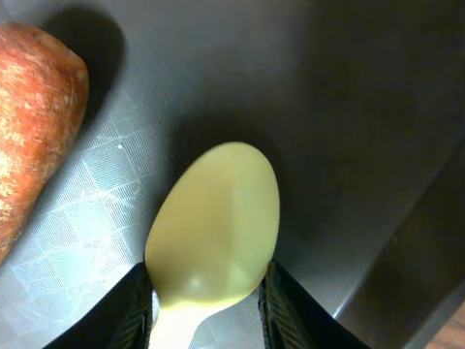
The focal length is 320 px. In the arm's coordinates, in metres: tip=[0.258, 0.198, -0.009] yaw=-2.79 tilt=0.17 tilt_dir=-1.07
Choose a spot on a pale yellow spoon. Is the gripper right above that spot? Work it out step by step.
Pale yellow spoon: at (213, 223)
Going straight down, the gripper lands at: (199, 288)
Offset right in the image ≈ 0.004 m
Offset up in the image ≈ 0.024 m
Image right, in the arm's axes = (cos(yaw), sin(yaw)) = (cos(-2.79), sin(-2.79)) = (-0.939, -0.344)
Image up, in the arm's axes = (-sin(yaw), cos(yaw)) = (0.344, -0.939)
Move = offset right × image right + offset up × image up = 0.004 × (-0.939, -0.344) + 0.024 × (0.344, -0.939) = (0.004, -0.024) m
Target = tip + move = (0.258, 0.198) + (0.004, -0.024) = (0.262, 0.174) m
Distance to move = √(0.004² + (-0.024)²) = 0.024 m
Lined up (within 0.02 m)? 0.024 ≥ 0.02, so no
